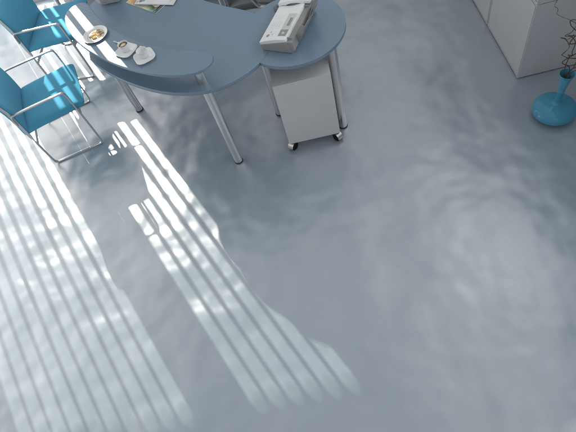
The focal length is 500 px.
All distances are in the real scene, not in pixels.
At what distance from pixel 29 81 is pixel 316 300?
11.0 ft

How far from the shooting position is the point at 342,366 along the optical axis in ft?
8.65

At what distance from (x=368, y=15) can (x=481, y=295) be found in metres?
2.45

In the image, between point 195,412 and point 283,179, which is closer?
point 195,412

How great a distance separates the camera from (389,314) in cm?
273

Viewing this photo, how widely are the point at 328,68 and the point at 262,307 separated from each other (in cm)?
144

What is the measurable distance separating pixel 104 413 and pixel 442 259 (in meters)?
2.07

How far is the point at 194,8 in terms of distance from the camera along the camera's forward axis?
3216 millimetres

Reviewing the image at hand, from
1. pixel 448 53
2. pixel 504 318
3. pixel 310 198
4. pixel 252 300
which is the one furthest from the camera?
pixel 448 53

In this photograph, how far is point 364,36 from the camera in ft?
12.7

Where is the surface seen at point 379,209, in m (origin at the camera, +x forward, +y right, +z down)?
(3.07, 0.57, -0.04)

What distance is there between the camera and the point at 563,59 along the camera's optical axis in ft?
10.8

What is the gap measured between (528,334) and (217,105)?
83.9 inches

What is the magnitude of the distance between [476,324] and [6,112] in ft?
10.6

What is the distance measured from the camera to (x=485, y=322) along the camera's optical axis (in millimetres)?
2609

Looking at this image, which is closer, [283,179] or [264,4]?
[283,179]

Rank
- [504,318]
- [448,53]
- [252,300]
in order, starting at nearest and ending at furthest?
[504,318]
[252,300]
[448,53]

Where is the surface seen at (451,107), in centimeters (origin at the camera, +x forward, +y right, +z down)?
(336, 111, -73)

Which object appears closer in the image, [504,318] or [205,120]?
[504,318]

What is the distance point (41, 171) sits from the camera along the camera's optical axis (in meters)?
3.81

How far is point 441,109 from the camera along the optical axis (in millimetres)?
3372

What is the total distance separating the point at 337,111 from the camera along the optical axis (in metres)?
3.31

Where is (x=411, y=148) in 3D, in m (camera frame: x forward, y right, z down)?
(3.26, 0.81, -0.44)
